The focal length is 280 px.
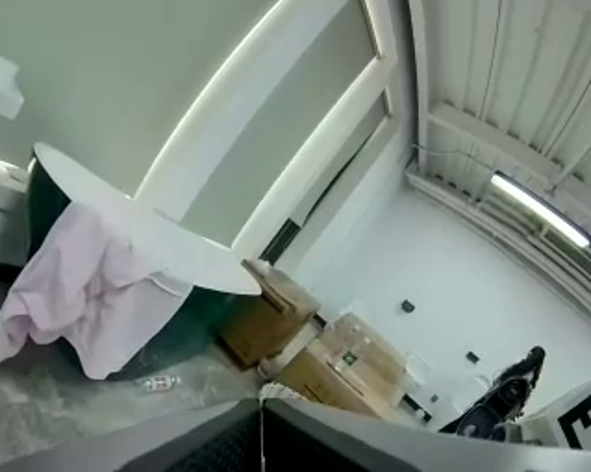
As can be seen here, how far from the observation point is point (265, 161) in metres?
1.999

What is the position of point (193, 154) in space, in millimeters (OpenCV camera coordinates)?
(-502, -418, 1327)

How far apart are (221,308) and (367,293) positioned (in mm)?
3182

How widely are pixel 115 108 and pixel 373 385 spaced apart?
193.0cm

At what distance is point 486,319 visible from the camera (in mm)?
3308

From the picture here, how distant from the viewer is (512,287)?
328.2cm

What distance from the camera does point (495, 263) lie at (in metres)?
3.447

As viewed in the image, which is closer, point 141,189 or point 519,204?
point 141,189

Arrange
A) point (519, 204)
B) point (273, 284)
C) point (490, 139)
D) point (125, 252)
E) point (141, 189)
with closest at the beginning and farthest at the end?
point (125, 252), point (141, 189), point (273, 284), point (490, 139), point (519, 204)

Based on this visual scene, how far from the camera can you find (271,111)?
1.765 meters

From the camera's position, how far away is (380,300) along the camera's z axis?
3852 millimetres

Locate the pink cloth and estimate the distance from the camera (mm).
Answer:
[80,298], 460 mm

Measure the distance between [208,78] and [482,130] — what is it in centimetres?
255.5

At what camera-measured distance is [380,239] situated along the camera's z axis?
13.363 ft

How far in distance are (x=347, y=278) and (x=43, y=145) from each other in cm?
386.1

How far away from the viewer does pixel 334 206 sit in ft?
9.746

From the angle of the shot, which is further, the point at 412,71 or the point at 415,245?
the point at 415,245

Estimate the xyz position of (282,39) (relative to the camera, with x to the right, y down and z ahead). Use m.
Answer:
(-0.047, -1.061, 1.363)
